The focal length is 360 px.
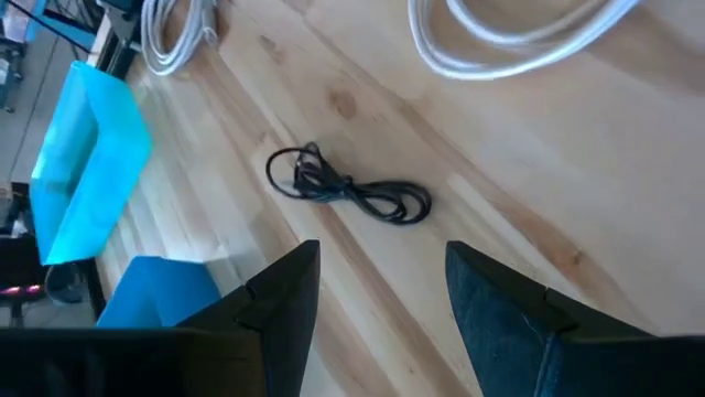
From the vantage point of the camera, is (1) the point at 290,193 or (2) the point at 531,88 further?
(1) the point at 290,193

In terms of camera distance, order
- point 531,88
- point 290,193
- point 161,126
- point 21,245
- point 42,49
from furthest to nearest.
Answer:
point 42,49 > point 21,245 > point 161,126 > point 290,193 > point 531,88

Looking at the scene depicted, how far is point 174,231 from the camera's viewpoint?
435 millimetres

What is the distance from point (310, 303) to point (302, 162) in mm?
230

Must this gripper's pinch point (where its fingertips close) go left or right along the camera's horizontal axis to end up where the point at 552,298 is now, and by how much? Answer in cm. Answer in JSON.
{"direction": "right", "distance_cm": 2.9}

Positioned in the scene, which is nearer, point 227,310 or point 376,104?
point 227,310

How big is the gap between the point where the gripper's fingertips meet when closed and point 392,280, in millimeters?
147

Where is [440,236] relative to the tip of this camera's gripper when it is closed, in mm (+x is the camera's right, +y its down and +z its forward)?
(45, 3, 124)

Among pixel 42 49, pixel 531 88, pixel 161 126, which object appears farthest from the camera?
pixel 42 49

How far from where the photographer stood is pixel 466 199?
0.226 meters

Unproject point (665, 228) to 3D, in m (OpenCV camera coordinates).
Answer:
(0.148, 0.012, 0.168)

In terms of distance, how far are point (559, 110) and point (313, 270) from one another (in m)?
0.179

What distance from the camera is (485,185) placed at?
220 millimetres

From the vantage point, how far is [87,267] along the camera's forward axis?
56.6 cm

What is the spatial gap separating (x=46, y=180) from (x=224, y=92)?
44.3cm

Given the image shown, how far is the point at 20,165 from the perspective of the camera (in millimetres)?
3629

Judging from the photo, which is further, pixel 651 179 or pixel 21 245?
pixel 21 245

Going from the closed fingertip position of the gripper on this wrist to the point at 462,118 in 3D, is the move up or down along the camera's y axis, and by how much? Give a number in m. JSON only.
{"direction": "up", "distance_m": 0.074}

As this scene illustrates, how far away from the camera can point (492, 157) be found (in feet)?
0.717

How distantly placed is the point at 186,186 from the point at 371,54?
28.0 cm

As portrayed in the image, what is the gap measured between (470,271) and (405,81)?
0.203 meters

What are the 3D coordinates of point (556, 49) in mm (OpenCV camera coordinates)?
(105, -80, 184)

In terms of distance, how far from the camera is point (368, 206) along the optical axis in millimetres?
258

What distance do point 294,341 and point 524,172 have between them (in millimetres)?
178

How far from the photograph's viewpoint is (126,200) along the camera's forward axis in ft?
1.706

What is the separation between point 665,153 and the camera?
6.70 inches

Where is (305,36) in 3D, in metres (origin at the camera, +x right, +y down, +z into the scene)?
(-0.046, -0.152, 0.327)
